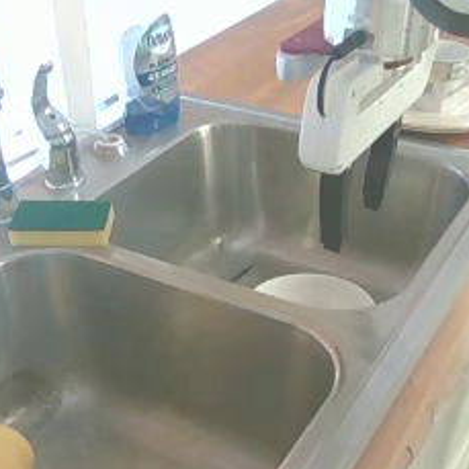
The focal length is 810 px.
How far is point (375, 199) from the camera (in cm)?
77.7
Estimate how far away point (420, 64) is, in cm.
72.3
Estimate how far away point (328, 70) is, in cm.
59.1
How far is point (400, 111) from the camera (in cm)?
71.2
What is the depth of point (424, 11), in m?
0.522
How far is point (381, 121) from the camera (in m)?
0.677
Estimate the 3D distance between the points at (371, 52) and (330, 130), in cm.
7.2
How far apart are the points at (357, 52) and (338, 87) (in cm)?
4.5
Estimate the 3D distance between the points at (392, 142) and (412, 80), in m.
0.058
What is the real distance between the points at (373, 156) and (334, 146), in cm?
15.7
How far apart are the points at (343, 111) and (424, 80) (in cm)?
18.5
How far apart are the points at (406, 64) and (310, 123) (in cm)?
10.2
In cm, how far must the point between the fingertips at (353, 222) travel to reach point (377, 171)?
5.5
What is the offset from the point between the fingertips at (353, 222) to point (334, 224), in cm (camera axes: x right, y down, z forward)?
-2.5, 0.4, -5.0
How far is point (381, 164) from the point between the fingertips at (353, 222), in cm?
6.0
